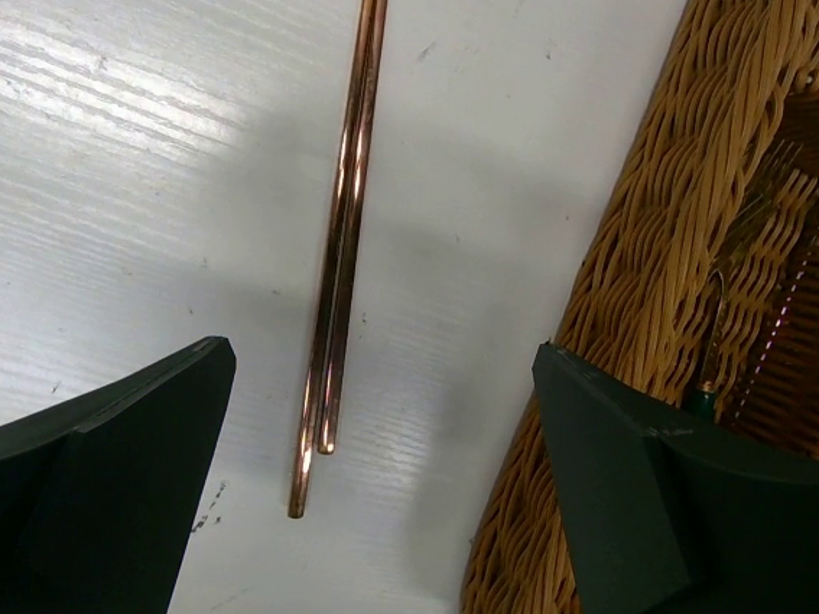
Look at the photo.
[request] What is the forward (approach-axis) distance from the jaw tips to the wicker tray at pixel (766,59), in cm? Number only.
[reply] 8.5
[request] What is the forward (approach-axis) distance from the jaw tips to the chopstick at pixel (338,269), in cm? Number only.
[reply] 6.0
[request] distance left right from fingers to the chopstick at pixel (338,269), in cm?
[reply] 1.8 left
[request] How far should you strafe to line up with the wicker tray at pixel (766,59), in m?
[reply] 0.119 right
